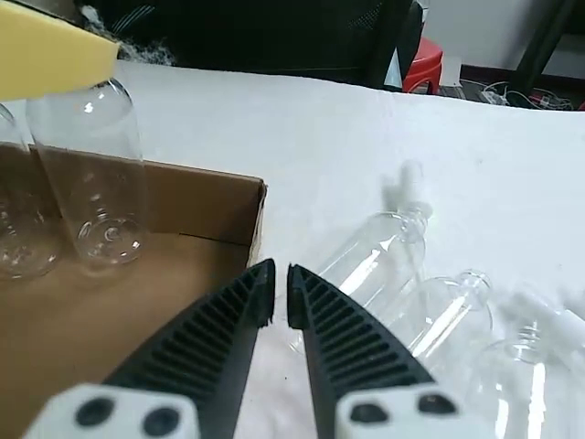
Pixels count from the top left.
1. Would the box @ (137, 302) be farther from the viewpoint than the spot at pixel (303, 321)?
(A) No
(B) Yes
B
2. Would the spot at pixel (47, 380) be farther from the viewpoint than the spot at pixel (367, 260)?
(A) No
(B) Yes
A
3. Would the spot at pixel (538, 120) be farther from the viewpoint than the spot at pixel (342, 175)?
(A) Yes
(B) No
A
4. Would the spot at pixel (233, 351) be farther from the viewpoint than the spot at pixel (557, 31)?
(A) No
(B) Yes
A
